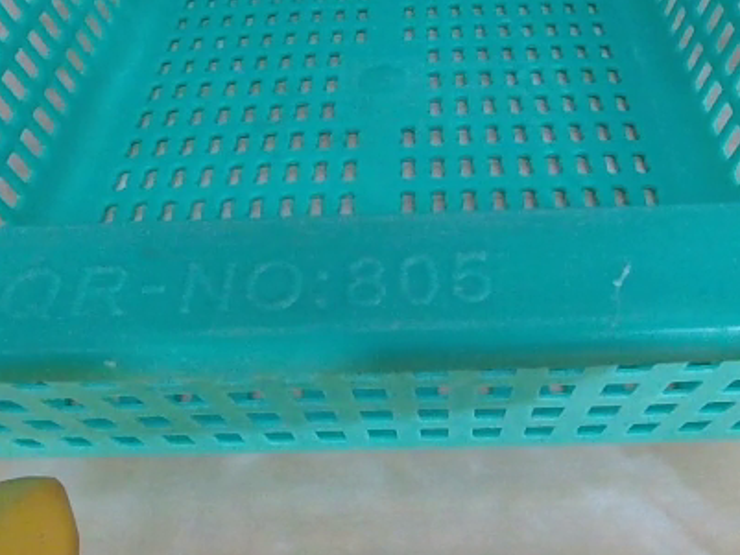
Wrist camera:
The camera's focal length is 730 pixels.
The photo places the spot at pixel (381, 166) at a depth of 23.1 cm.
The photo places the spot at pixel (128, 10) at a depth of 28.1 cm.
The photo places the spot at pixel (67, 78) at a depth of 23.9 cm.
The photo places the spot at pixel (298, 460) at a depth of 17.1 cm.
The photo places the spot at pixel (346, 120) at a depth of 24.7 cm.
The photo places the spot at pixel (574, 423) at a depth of 14.1 cm.
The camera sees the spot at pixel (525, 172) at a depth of 22.6 cm.
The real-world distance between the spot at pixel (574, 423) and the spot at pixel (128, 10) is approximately 23.3 cm.
